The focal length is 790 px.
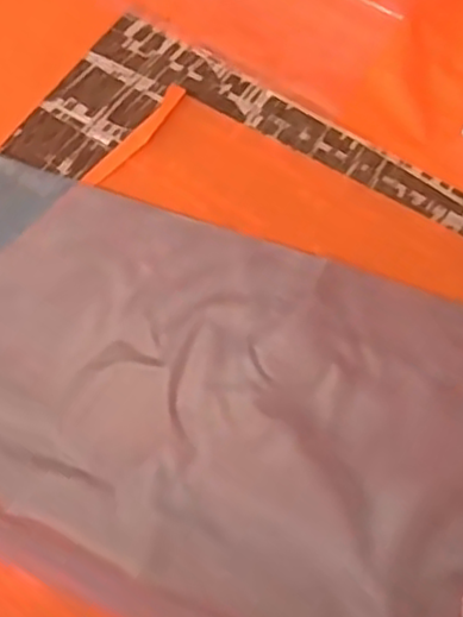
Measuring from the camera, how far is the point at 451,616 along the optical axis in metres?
0.364

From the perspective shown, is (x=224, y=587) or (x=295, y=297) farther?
(x=295, y=297)

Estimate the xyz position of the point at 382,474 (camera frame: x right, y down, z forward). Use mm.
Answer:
(70, 76, 389)

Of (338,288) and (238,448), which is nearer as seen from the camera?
(238,448)

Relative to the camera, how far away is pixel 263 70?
50.4 centimetres

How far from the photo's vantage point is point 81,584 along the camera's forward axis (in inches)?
14.19

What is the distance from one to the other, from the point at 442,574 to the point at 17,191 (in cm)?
29.0

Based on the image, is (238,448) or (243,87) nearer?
(238,448)

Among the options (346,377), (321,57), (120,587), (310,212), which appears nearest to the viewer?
(120,587)

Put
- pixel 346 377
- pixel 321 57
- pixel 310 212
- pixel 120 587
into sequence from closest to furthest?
pixel 120 587 → pixel 346 377 → pixel 310 212 → pixel 321 57

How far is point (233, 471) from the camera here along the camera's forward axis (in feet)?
1.255

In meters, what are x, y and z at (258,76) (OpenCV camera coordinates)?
(0.018, -0.152, 0.502)

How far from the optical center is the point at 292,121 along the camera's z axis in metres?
0.487

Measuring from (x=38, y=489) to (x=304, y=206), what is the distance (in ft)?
0.694

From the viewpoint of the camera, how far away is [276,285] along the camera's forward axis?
1.401ft

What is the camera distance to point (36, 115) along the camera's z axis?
0.466 metres

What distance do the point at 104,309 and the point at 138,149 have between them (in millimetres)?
109

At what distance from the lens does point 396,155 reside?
485 millimetres

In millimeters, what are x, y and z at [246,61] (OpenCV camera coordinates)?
(10, -164, 507)

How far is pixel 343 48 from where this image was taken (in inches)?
20.10

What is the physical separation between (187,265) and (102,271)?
4.6 cm

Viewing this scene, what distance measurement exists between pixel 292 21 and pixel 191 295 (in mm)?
218

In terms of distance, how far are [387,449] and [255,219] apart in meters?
0.143
